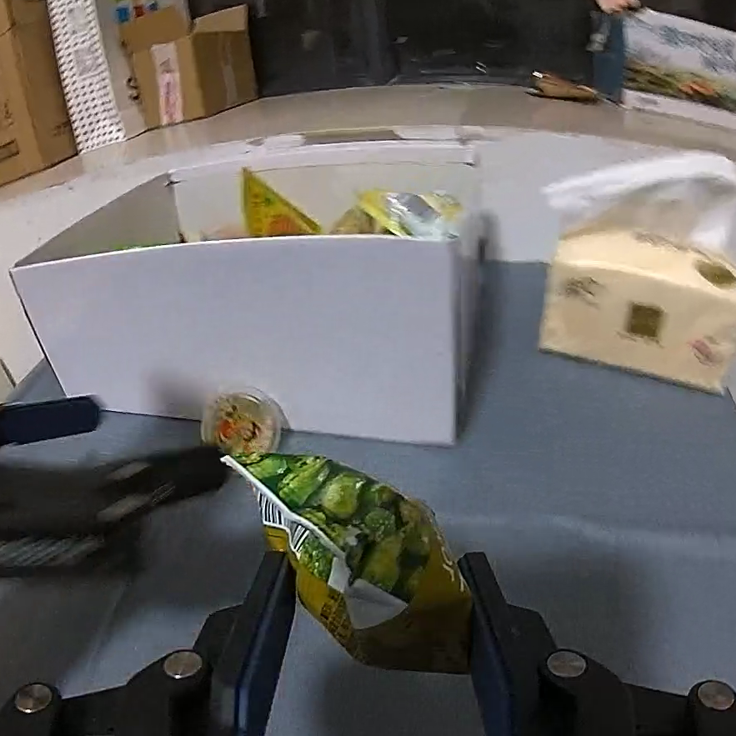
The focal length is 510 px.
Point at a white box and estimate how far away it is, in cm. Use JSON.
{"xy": [353, 331], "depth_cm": 23.9}
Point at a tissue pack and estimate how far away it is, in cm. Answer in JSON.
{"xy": [640, 301], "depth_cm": 27.2}
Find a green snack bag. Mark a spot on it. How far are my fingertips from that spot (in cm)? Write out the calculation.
Where the fingertips would meet: pixel (374, 577), depth: about 12.9 cm
Green snack bag: pixel (377, 575), depth: about 9.3 cm
Forward = object depth - fingertip depth = 9.3 - 12.9 = -3.6 cm
Right of the fingertips: about 0.0 cm
Down from the fingertips: about -1.0 cm
Distance = sqrt(forward^2 + right^2 + down^2) = sqrt((-3.6)^2 + 0.0^2 + (-1.0)^2) = 3.7 cm
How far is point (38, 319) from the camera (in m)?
0.286
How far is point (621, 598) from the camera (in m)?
0.199
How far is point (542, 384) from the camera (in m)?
0.307
